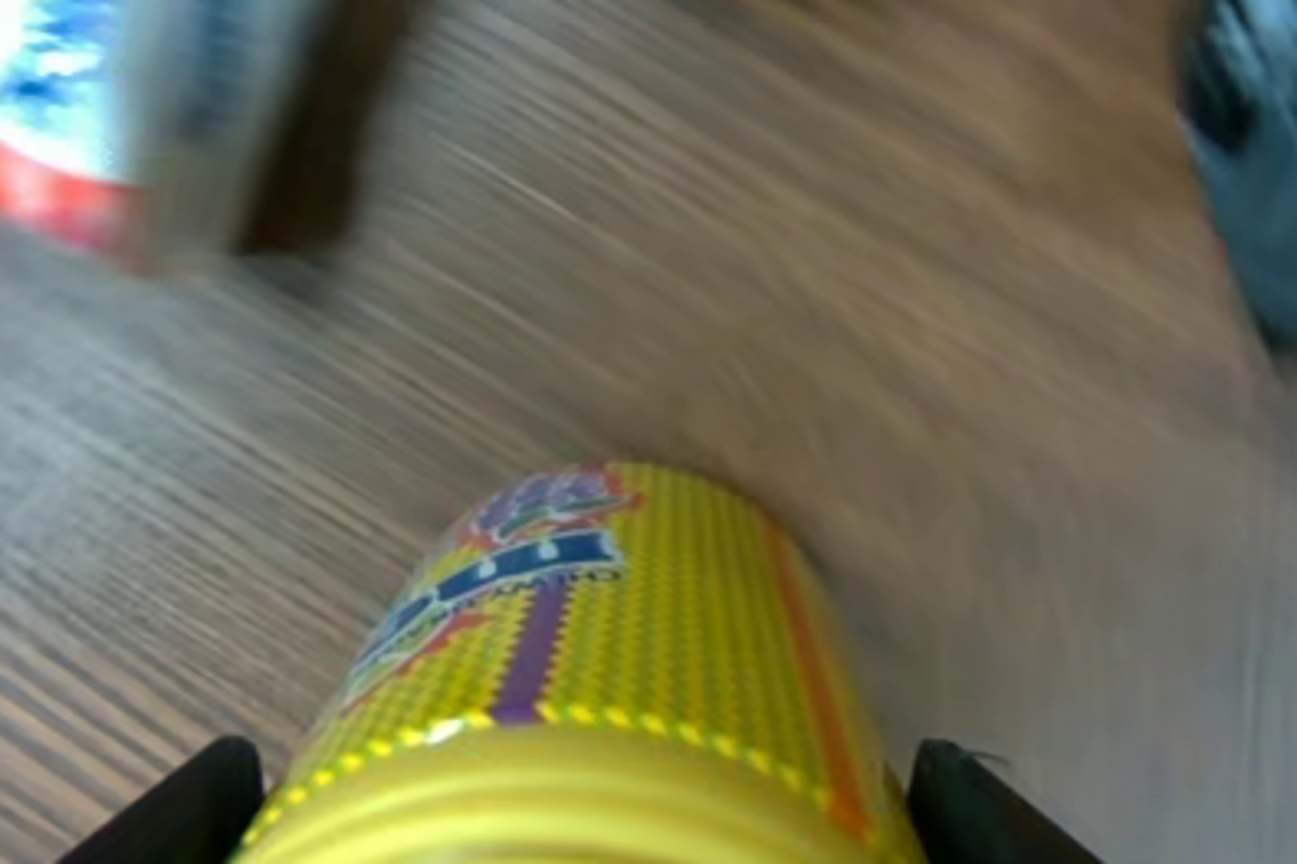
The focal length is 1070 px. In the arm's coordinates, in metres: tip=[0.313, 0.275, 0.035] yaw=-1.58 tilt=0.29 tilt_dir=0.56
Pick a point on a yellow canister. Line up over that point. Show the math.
Yellow canister: pixel (586, 809)
Where the gripper would land: (644, 598)
Error right in the image ~ 0.005 m (measured parallel to the ground, though from here the point appears left of the landing spot)
Error up in the image ~ 0.018 m (measured parallel to the ground, though from here the point appears below the landing spot)
Image right, in the arm's axes = (cos(yaw), sin(yaw)) = (cos(-1.58), sin(-1.58)) = (-0.009, -1.000)
Image up, in the arm's axes = (-sin(yaw), cos(yaw)) = (1.000, -0.009)
Move = error right * image right + error up * image up = 0.005 * (-0.009, -1.000) + 0.018 * (1.000, -0.009) = (0.018, -0.005) m
Goal = tip + move = (0.313, 0.275) + (0.018, -0.005) = (0.331, 0.270) m
Length of the move = sqrt(0.018**2 + (-0.005)**2) = 0.019 m
Lined up before the move (within 0.02 m)? 0.019 < 0.02, so yes
